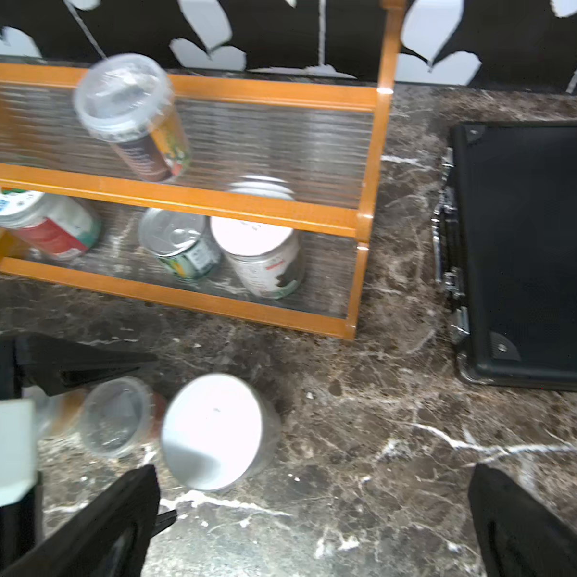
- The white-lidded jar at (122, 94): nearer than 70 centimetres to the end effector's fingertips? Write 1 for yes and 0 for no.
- 1
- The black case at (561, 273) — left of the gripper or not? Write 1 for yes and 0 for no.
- 0
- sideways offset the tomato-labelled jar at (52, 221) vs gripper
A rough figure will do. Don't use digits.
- thirty-one centimetres to the left
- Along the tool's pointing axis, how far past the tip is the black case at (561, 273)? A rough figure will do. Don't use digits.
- twenty-four centimetres
